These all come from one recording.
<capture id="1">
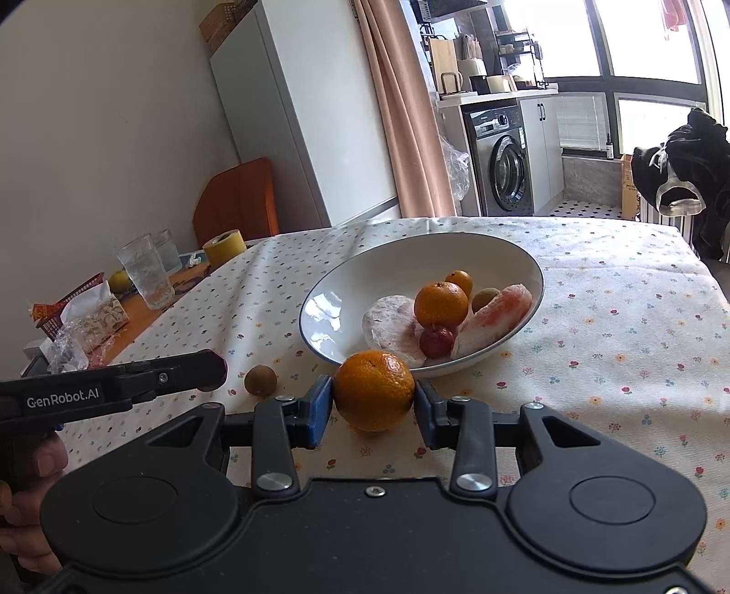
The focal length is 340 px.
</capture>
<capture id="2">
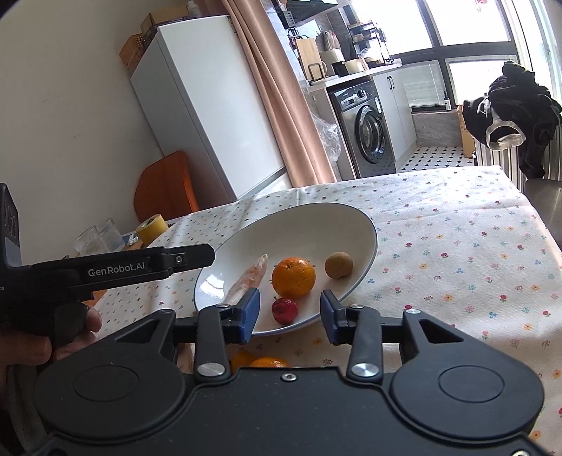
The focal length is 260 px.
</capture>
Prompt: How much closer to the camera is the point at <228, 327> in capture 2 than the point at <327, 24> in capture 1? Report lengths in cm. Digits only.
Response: 78.1

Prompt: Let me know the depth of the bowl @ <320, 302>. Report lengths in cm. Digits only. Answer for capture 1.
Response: 31.2

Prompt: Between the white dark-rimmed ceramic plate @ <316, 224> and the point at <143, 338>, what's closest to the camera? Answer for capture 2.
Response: point at <143, 338>

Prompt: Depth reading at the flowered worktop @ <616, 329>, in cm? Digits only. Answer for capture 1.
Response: 21.9

